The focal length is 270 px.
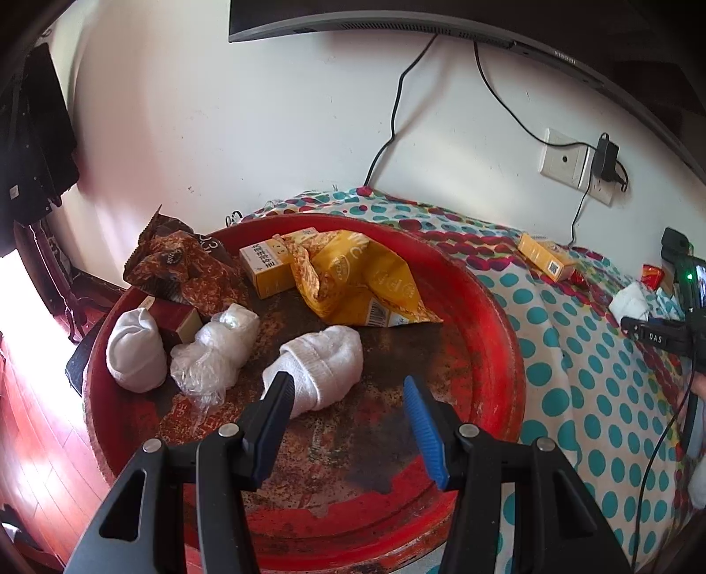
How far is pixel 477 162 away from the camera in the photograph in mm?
365

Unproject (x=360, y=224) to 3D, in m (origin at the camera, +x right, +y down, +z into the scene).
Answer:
(0.013, -0.086, 0.290)

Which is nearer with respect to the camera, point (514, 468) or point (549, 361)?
point (514, 468)

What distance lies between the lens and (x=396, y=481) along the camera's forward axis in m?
0.129

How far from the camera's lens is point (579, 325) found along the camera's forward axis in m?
0.230

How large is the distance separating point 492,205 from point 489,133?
0.130 meters

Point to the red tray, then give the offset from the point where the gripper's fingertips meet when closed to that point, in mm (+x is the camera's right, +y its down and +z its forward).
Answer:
[493,318], offset (113, -23, 58)

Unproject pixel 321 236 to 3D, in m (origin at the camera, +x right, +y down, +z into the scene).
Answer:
(-0.021, -0.051, 0.203)

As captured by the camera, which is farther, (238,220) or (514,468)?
(238,220)

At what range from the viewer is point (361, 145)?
1.334 ft

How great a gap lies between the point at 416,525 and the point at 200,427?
0.143 meters

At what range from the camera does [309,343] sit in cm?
16.3

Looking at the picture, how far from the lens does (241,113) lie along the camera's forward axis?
408 mm

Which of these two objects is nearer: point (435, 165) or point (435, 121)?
point (435, 121)

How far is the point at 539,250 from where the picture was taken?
1.006 feet

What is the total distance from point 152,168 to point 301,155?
1.566 ft

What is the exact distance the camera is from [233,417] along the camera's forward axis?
0.155 metres

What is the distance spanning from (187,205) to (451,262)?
66.3 cm
